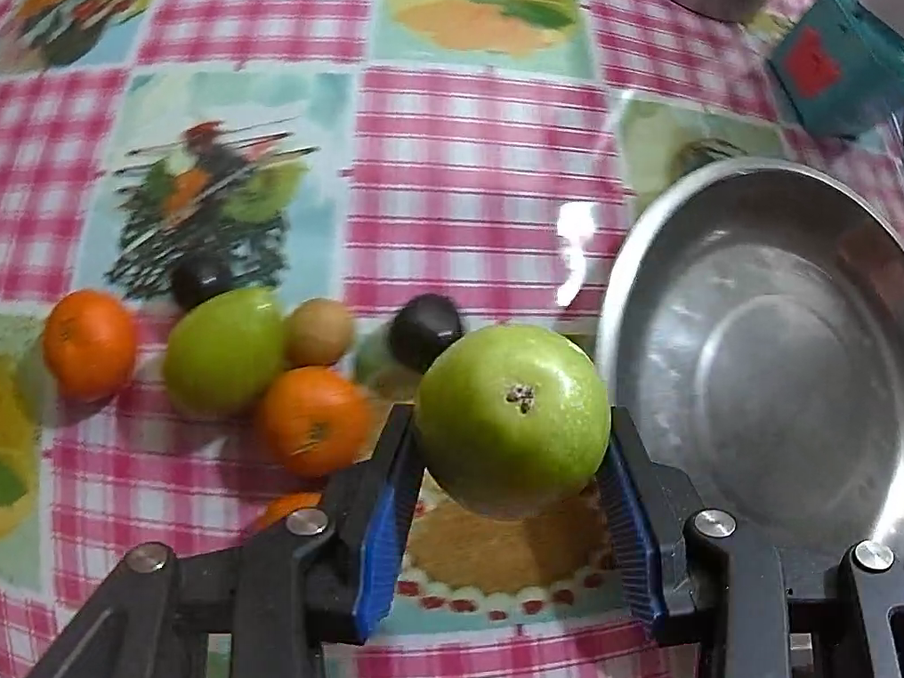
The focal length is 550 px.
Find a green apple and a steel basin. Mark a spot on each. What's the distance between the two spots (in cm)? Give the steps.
Green apple: at (512, 421), depth: about 9.1 cm
Steel basin: at (778, 360), depth: about 24.3 cm
Offset across the image: about 13.4 cm
Depth offset = 24.3 - 9.1 = 15.2 cm
Distance = sqrt(offset across the image^2 + depth offset^2) = sqrt(13.4^2 + 15.2^2) = 20.3 cm
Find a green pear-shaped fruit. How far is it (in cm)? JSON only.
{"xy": [223, 351], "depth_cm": 15.3}
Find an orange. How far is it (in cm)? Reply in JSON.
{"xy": [315, 418], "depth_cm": 16.0}
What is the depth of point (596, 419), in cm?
9.8
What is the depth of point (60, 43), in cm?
20.9
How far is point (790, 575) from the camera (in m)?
0.07
